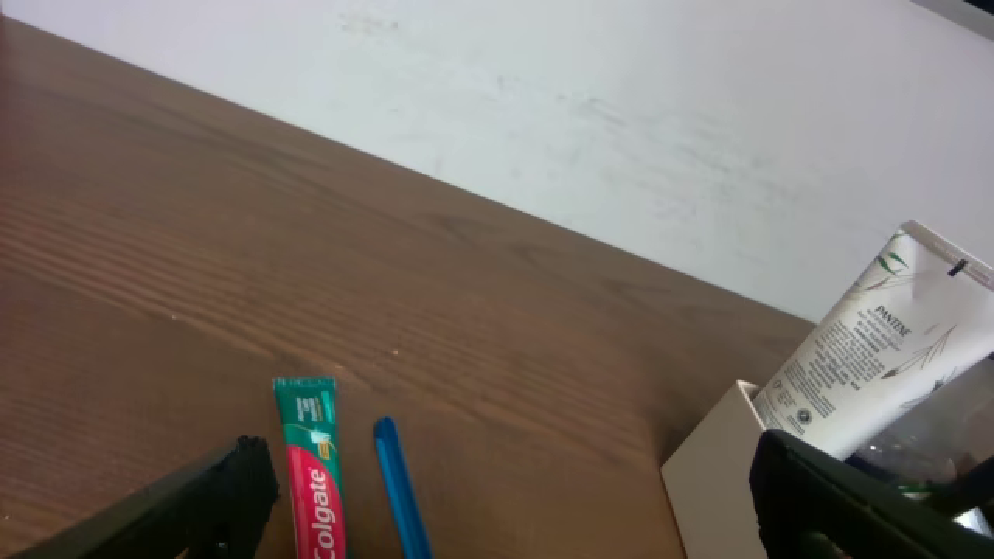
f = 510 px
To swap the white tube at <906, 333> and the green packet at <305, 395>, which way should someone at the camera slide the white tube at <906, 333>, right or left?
left
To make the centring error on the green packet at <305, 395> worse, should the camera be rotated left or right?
right
